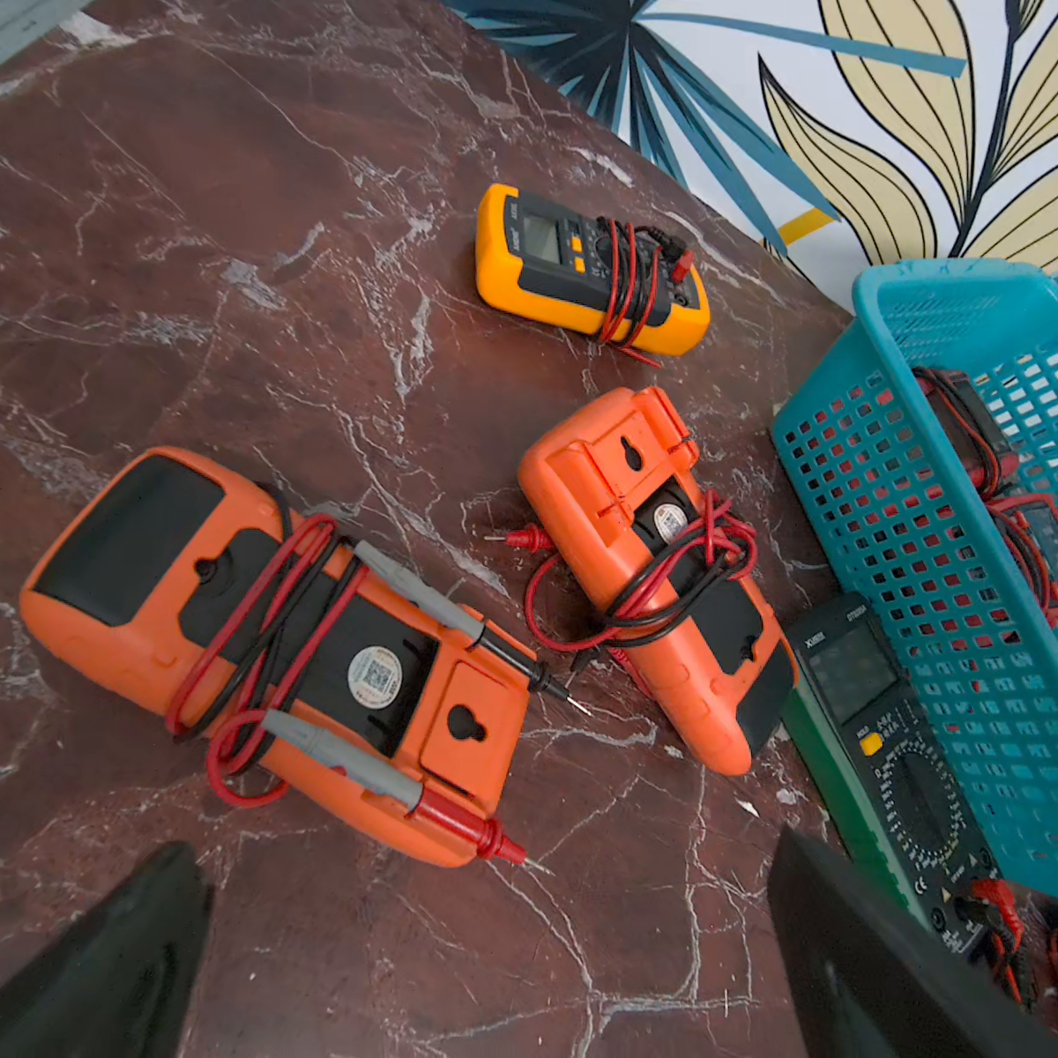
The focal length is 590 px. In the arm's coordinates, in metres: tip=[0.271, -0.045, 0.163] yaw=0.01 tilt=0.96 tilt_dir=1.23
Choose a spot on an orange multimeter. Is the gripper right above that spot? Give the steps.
Orange multimeter: at (141, 582)
Spot straight below the gripper: (309, 828)
Error right in the picture ≈ -0.067 m
Error up in the picture ≈ 0.068 m
Picture right, in the arm's axes = (cos(yaw), sin(yaw)) = (cos(0.01), sin(0.01)) = (1.000, 0.010)
Picture up, in the arm's axes = (-sin(yaw), cos(yaw)) = (-0.010, 1.000)
Move = error right · picture right + error up · picture up = -0.067 · (1.000, 0.010) + 0.068 · (-0.010, 1.000) = (-0.068, 0.067) m
New position = tip + move = (0.271, -0.045) + (-0.068, 0.067) = (0.203, 0.022) m
Distance to move = √((-0.068)² + 0.067²) = 0.095 m
Lined up (within 0.02 m)? 0.095 ≥ 0.02, so no
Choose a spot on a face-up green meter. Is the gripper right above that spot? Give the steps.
Face-up green meter: at (858, 725)
Spot straight below the gripper: (309, 828)
Error right in the picture ≈ 0.271 m
Error up in the picture ≈ 0.043 m
Picture right, in the arm's axes = (cos(yaw), sin(yaw)) = (cos(0.01), sin(0.01)) = (1.000, 0.010)
Picture up, in the arm's axes = (-sin(yaw), cos(yaw)) = (-0.010, 1.000)
Move = error right · picture right + error up · picture up = 0.271 · (1.000, 0.010) + 0.043 · (-0.010, 1.000) = (0.271, 0.046) m
New position = tip + move = (0.271, -0.045) + (0.271, 0.046) = (0.542, 0.001) m
Distance to move = √(0.271² + 0.046²) = 0.275 m
Lined up (within 0.02 m)? 0.275 ≥ 0.02, so no
